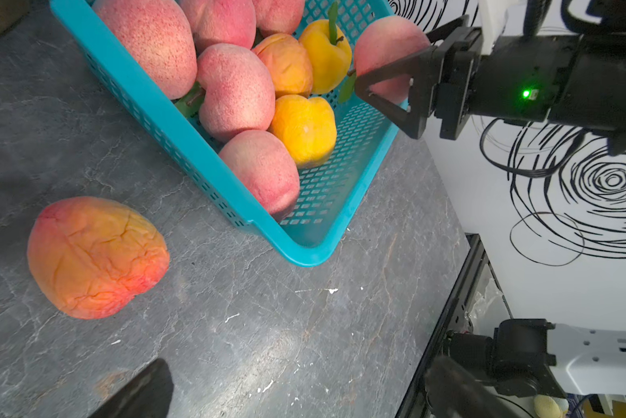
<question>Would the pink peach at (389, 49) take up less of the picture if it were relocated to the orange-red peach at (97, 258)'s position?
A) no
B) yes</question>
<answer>A) no</answer>
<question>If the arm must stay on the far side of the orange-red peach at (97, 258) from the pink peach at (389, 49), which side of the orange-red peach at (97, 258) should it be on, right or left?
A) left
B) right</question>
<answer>A) left</answer>
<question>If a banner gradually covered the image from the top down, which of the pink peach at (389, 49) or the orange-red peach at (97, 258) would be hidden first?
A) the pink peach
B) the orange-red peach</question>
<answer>A) the pink peach</answer>
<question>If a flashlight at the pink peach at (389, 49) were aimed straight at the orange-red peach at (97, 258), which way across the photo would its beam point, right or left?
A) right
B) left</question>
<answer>B) left</answer>
